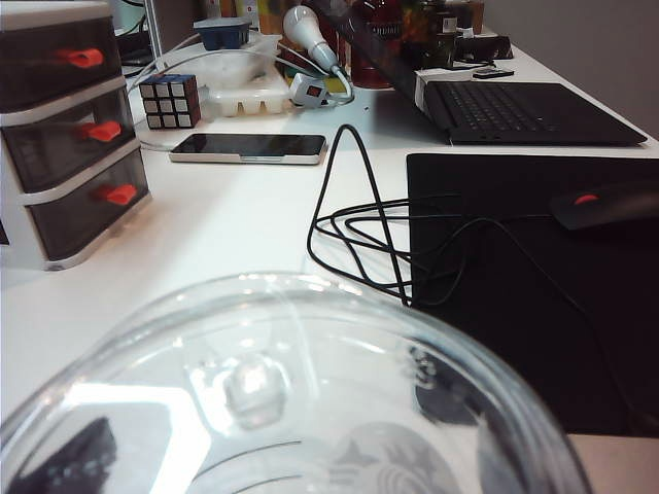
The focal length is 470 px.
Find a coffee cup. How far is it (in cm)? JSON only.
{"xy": [289, 402], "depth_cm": 21.1}
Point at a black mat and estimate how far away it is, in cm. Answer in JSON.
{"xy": [514, 268], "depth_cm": 30.8}
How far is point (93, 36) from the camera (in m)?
0.33
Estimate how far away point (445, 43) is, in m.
0.90
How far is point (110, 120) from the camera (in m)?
0.35
